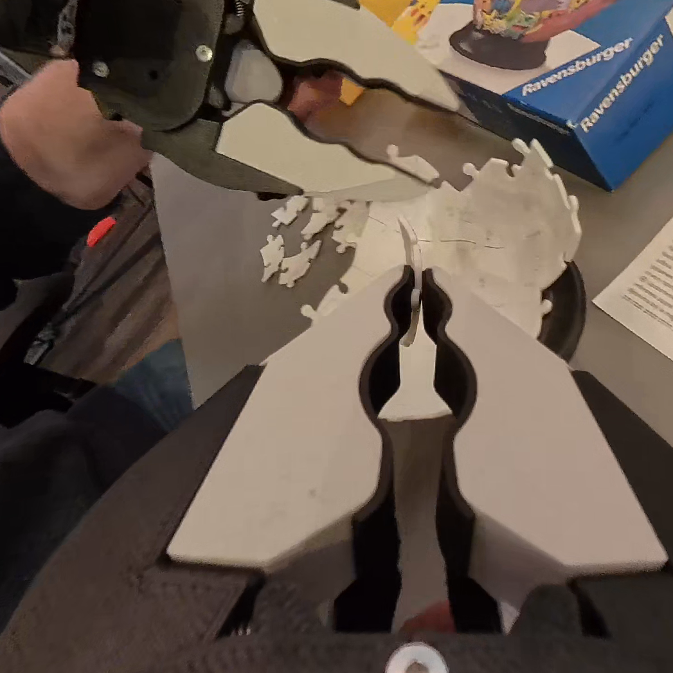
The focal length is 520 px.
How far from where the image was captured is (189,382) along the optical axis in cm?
42.4

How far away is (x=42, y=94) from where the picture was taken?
302 mm

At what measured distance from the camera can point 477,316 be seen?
107 millimetres

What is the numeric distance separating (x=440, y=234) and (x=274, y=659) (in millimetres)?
219

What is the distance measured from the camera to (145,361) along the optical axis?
496mm

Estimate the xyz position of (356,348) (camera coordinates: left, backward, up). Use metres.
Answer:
(-0.005, -0.101, -0.002)

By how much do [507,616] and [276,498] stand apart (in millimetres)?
42

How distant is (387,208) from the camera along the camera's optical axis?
9.92 inches

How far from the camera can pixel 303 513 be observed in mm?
71

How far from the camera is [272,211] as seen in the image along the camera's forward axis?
0.447 metres

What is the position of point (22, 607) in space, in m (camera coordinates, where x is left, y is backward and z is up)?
(0.035, -0.066, -0.031)

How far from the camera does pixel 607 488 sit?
68 millimetres

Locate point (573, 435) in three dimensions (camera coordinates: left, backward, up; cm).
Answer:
(-3.8, -7.7, -1.6)

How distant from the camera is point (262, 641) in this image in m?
0.055
